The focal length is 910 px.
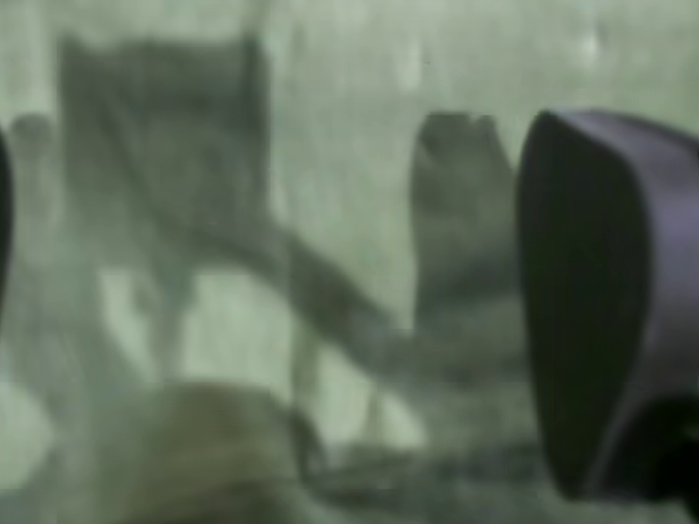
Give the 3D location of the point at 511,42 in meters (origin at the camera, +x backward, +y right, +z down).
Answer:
(-0.168, 0.029, -0.040)

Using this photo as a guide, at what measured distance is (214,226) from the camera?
168mm

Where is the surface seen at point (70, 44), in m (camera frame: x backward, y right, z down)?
(-0.166, -0.052, -0.041)

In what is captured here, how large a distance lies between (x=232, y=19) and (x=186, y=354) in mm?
63

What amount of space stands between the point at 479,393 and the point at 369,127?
0.172ft

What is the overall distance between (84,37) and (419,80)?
63mm

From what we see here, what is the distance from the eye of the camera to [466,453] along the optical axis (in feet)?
0.545

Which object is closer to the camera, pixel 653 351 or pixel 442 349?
pixel 653 351

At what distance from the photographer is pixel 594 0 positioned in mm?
167

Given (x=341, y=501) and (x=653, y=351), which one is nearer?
(x=653, y=351)

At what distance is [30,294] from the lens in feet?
0.544

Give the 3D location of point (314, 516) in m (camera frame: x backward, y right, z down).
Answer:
(-0.167, -0.007, 0.047)

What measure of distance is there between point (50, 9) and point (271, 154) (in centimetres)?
5.0

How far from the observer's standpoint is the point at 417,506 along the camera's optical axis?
0.166 metres

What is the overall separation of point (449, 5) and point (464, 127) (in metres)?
0.023

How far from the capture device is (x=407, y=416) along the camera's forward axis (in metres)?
0.168

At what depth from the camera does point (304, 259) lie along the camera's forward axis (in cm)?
16.8

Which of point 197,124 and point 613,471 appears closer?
point 613,471

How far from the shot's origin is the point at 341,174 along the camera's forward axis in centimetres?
16.7

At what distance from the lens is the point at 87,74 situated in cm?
16.6

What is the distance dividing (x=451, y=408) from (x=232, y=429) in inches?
1.59
